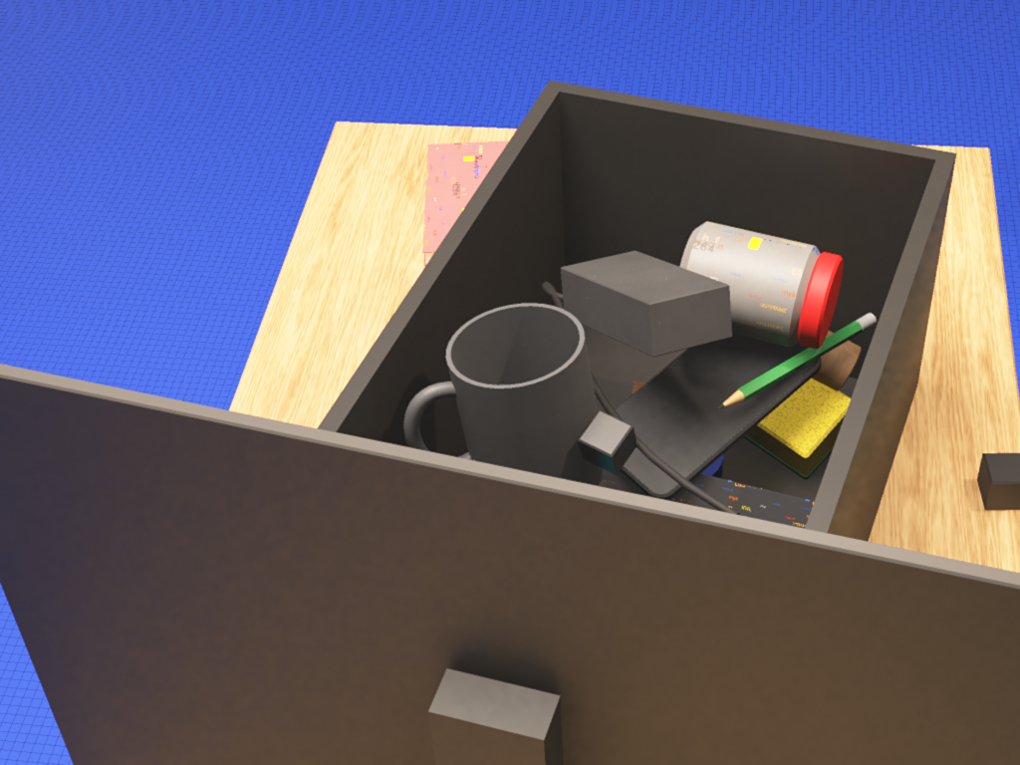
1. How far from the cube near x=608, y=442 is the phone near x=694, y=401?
16 cm.
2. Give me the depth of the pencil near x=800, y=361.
114 cm.
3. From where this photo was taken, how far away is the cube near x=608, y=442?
101 cm.
